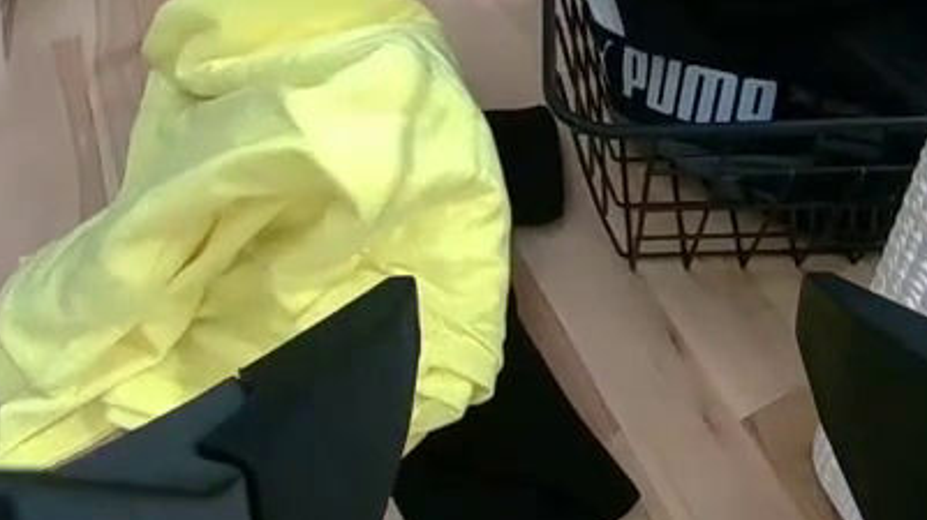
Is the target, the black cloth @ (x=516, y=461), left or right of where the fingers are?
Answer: Left
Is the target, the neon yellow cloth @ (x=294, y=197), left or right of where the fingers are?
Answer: Left
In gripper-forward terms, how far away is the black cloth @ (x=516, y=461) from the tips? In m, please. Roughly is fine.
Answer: 0.14 meters
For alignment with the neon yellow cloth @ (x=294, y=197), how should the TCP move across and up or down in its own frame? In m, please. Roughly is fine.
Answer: 0.11 meters to the left and 0.05 meters down
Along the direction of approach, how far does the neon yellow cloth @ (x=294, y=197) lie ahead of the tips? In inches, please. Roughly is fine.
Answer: 6 inches
